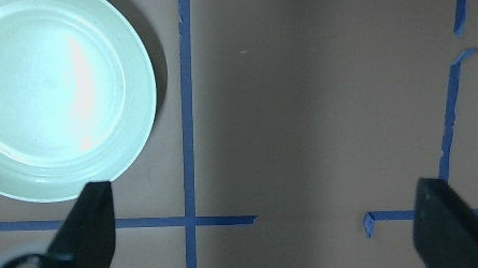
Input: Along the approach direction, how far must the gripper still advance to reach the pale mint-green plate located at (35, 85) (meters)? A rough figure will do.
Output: Roughly 0.28 m ahead of the tips.
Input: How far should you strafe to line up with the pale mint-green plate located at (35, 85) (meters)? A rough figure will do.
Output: That's 0.19 m left.
